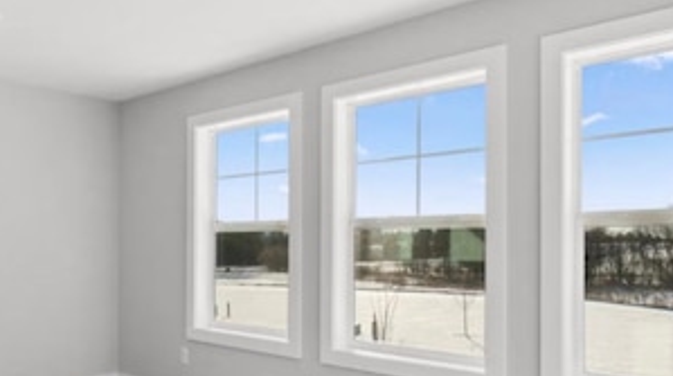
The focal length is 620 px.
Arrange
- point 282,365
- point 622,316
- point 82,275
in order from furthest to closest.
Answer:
point 82,275 > point 282,365 > point 622,316

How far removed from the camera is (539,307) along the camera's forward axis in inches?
124

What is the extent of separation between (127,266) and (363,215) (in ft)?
7.46

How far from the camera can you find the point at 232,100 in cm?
449

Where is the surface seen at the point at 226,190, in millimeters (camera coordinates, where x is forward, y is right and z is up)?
(4747, -865, -21)

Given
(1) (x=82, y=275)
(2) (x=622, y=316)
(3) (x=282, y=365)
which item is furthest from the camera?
(1) (x=82, y=275)

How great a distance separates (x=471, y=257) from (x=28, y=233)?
10.5 feet

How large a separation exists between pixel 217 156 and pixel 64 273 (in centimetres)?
155

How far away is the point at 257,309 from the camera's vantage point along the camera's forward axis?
4465 mm

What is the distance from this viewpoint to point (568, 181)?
3186mm

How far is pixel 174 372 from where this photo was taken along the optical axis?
4.63 metres

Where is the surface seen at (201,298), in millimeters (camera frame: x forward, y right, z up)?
(4629, -1044, -845)

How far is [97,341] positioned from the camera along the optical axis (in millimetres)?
4889

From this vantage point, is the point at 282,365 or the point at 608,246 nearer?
the point at 608,246

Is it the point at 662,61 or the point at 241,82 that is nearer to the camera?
the point at 662,61

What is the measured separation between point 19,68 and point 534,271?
3513mm

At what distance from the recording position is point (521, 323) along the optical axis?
3190mm

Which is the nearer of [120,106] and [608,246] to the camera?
[608,246]

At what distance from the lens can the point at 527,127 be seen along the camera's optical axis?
3.27 metres

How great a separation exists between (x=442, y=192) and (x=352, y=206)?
1.94 feet

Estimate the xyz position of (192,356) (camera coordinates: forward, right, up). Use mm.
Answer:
(4533, -1099, -1283)

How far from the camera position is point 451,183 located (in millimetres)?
3662

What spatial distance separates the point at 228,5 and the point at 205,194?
182 cm
